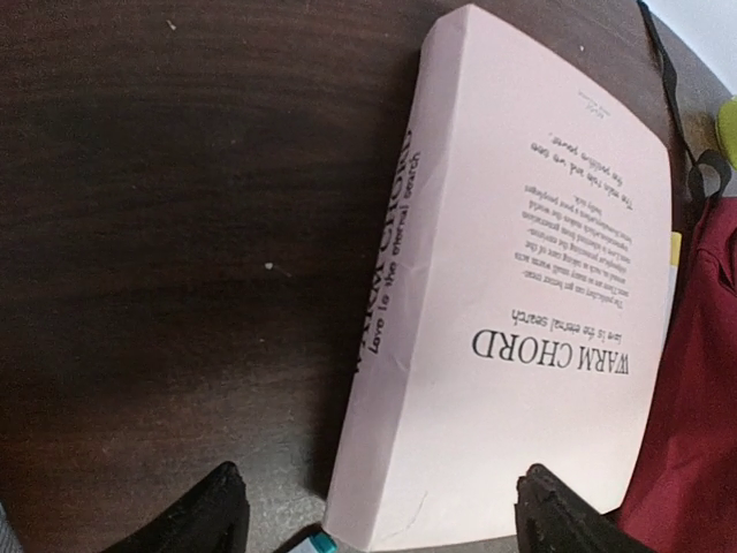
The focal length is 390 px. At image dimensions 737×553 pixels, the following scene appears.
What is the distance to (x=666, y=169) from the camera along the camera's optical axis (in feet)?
0.583

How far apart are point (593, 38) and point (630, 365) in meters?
0.249

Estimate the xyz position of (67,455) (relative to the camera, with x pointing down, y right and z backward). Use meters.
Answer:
(0.063, -0.118, -0.105)

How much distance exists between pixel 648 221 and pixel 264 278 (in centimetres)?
18.7

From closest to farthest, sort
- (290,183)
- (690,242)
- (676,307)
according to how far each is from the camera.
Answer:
(290,183) → (676,307) → (690,242)

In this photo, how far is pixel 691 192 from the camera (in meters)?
0.270

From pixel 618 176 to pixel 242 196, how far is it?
168mm

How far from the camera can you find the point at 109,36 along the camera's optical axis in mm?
108

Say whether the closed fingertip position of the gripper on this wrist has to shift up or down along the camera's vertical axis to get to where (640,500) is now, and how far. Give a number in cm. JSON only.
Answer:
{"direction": "down", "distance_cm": 10.0}

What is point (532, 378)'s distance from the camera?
0.446 ft

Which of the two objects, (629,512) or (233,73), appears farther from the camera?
(629,512)

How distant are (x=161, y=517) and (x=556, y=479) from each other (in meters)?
0.089

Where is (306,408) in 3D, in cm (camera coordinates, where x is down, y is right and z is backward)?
(4.7, -2.8, -14.4)

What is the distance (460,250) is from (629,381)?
0.119m

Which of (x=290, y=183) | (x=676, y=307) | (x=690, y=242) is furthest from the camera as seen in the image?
(x=690, y=242)

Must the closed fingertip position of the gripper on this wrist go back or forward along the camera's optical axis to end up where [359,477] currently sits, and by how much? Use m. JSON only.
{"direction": "forward", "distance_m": 0.028}

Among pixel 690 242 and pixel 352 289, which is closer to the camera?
pixel 352 289

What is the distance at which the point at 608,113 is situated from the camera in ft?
0.511

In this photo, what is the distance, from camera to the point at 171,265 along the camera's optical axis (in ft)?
0.406

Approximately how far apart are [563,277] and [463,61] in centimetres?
9.0

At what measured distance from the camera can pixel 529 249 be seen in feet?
0.439

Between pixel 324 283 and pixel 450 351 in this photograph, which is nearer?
pixel 450 351

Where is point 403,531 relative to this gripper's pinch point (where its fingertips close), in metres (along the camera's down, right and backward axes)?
(0.035, 0.008, -0.028)

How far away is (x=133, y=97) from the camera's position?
0.378 ft

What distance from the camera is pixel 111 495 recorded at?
111mm

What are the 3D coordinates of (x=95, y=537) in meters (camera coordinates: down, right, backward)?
(0.101, -0.115, -0.106)

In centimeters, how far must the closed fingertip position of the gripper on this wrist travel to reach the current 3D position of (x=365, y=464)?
2.9
